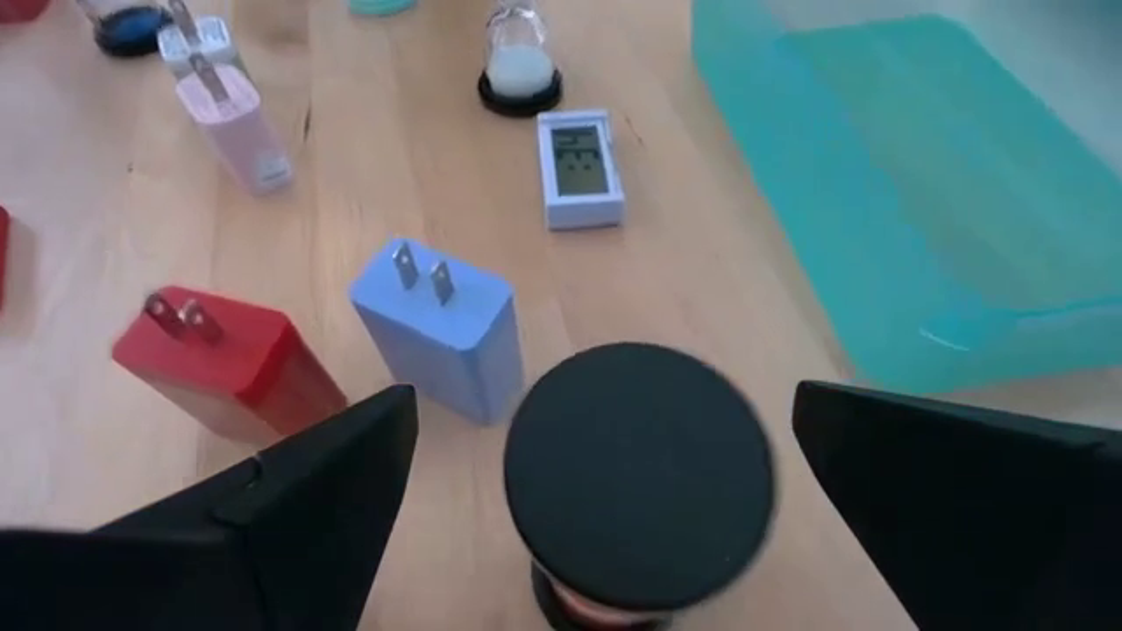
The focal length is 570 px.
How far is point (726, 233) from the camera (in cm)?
25.5
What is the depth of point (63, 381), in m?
0.218
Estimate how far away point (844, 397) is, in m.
0.091
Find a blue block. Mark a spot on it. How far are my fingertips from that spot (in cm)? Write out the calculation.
Where the fingertips would meet: at (615, 412), depth ≈ 10.9 cm
Blue block: at (439, 328), depth ≈ 16.5 cm
Forward = object depth - fingertip depth = 16.5 - 10.9 = 5.6 cm
Right of the fingertips ≈ -4.6 cm
Down from the fingertips ≈ -1.5 cm
Total distance = sqrt(forward^2 + right^2 + down^2) = sqrt(5.6^2 + (-4.6)^2 + (-1.5)^2) = 7.4 cm
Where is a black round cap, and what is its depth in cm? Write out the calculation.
Position in the image: (639, 460)
Edge pixels: (514, 521), (770, 447)
Span in pixels = sqrt((770 - 514)^2 + (521 - 447)^2) = 266 px
Physical span ≈ 4.3 cm
Depth = focal length * physical span / span in pixels = 570 * 4.3 / 266 = 9.2 cm
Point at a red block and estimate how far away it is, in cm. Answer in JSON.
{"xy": [223, 358], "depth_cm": 16.0}
